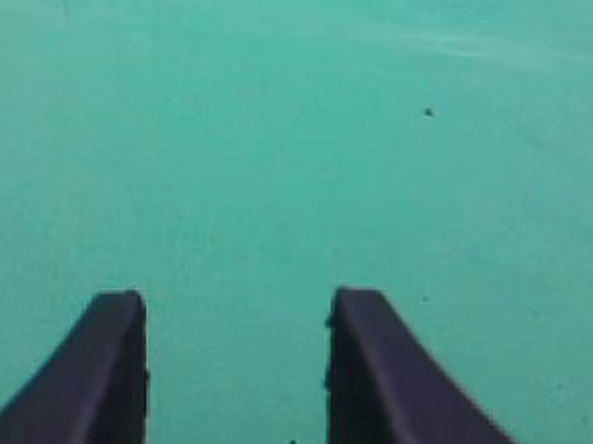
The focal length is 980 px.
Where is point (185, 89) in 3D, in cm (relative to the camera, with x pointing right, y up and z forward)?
(-4.0, 4.8, 35.2)

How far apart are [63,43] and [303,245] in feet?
0.418

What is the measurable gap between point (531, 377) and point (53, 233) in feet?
0.476

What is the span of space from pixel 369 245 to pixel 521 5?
0.158 metres

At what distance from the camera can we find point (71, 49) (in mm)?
360

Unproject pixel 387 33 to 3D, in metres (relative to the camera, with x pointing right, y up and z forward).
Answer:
(0.036, 0.075, 0.389)

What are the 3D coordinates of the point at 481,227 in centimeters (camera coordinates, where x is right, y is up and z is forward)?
(5.9, -0.1, 32.3)

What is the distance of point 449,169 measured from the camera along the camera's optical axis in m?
0.340

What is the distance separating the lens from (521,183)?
0.338 m

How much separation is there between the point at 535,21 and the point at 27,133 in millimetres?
212

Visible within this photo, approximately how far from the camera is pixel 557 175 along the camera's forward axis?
0.344 m

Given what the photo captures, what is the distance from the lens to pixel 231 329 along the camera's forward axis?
0.930 ft

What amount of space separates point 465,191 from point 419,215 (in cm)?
2.1

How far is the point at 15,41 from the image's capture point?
1.175 ft

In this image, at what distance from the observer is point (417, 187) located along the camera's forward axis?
1.090 ft

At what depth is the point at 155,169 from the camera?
0.323 meters

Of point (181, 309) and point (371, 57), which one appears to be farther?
point (371, 57)

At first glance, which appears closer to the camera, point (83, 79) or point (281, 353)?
point (281, 353)

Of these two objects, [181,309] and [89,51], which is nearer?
[181,309]

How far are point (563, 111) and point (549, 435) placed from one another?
0.139m

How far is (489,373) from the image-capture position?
11.21 inches
